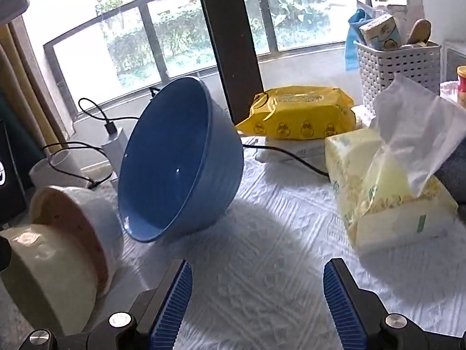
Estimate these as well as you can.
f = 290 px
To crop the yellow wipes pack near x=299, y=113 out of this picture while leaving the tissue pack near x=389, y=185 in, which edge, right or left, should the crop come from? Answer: left
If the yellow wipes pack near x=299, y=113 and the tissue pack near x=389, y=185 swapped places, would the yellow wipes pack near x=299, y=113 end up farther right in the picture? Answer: yes
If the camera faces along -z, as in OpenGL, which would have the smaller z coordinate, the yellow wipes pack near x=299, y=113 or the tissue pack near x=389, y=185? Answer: the yellow wipes pack
